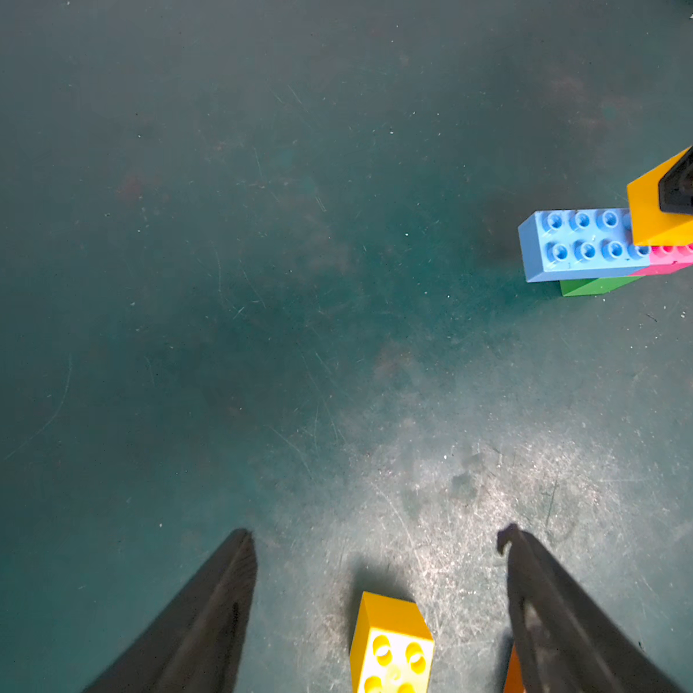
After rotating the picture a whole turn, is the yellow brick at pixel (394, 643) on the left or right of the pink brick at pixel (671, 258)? Left
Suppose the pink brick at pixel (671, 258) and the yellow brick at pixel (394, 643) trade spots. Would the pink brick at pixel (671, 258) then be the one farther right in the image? No
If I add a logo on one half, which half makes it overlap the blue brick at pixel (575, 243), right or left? Right
